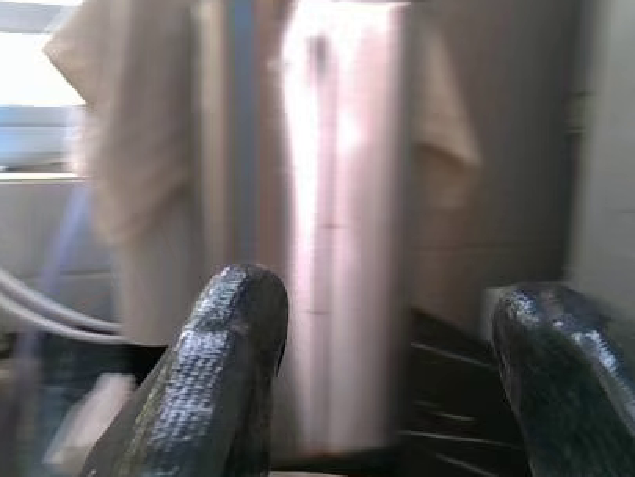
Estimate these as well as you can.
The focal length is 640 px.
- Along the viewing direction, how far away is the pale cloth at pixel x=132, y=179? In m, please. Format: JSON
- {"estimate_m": 0.376}
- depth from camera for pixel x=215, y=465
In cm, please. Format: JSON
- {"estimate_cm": 5.6}
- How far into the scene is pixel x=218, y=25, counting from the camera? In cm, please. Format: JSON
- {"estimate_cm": 30.0}
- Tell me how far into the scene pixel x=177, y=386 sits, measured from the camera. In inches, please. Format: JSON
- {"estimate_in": 2.5}
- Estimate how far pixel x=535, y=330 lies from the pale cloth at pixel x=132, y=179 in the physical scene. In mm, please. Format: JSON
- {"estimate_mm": 329}
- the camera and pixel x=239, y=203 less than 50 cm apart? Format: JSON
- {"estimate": true}
